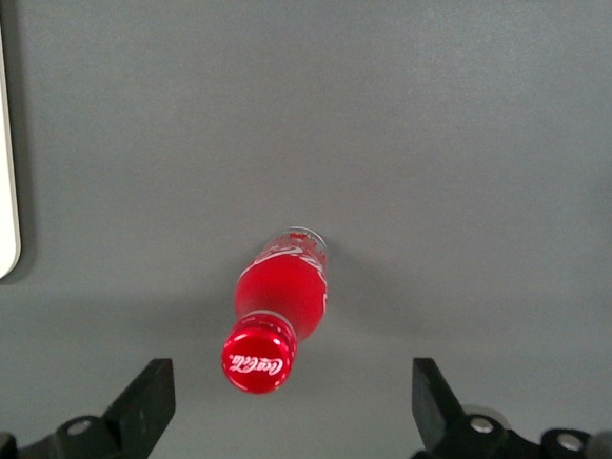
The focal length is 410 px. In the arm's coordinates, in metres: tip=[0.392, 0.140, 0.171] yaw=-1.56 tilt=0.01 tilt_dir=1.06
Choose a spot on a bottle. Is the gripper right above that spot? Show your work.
Bottle: at (280, 292)
Spot straight below the gripper: (289, 365)
Offset right in the picture ≈ -0.008 m
Offset up in the picture ≈ 0.016 m
Picture right, in the arm's axes = (cos(yaw), sin(yaw)) = (cos(-1.56), sin(-1.56)) = (0.011, -1.000)
Picture up, in the arm's axes = (-sin(yaw), cos(yaw)) = (1.000, 0.011)
Move = offset right × picture right + offset up × picture up = -0.008 × (0.011, -1.000) + 0.016 × (1.000, 0.011) = (0.016, 0.008) m
Goal = tip + move = (0.392, 0.140) + (0.016, 0.008) = (0.408, 0.148) m
Distance to move = √(0.016² + 0.008²) = 0.018 m
Lined up (within 0.02 m)? 0.018 < 0.02, so yes
